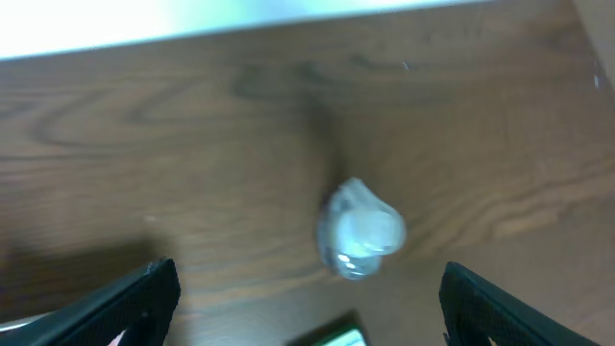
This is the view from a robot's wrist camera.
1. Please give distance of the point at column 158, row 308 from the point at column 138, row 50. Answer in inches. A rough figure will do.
About 16 in.
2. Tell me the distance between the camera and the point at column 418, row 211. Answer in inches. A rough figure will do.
About 15 in.
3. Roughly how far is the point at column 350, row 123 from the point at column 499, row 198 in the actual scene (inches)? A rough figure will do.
About 9 in.
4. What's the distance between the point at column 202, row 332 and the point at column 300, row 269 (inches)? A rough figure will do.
About 5 in.
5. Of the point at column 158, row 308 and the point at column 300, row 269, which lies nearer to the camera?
The point at column 158, row 308.
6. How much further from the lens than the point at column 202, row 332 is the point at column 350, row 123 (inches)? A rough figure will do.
About 3 in.
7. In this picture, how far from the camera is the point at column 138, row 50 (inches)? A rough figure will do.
About 16 in.
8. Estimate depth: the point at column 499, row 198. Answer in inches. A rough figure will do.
About 16 in.
